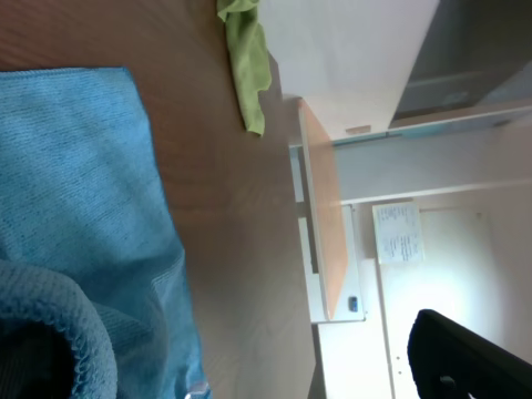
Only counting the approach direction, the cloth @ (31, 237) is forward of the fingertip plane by 8.6 centimetres.
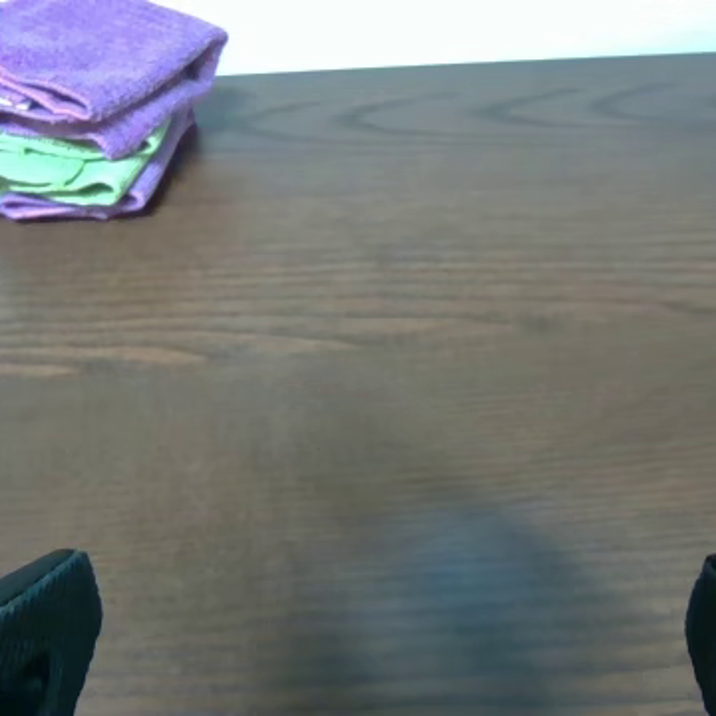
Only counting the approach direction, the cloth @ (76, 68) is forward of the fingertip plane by 33.8 centimetres.
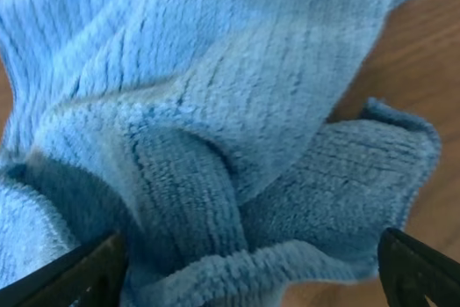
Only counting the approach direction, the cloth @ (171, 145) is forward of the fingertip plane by 2.8 centimetres.
